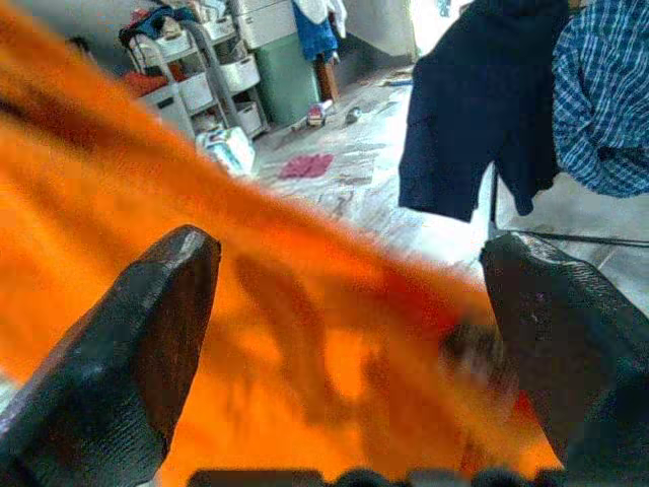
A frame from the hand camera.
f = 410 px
distance camera to the spot at x=145, y=458: 7cm.
the spot at x=566, y=434 vs the orange cloth at x=305, y=335 farther: The orange cloth at x=305, y=335.
the spot at x=281, y=325 depth estimate: 14cm.
distant one of the spot at x=586, y=251, the spot at x=560, y=434: The spot at x=586, y=251.
camera-to-spot at x=576, y=469 distance: 7cm.
the spot at x=560, y=434 / the orange cloth at x=305, y=335 distance: 8cm.
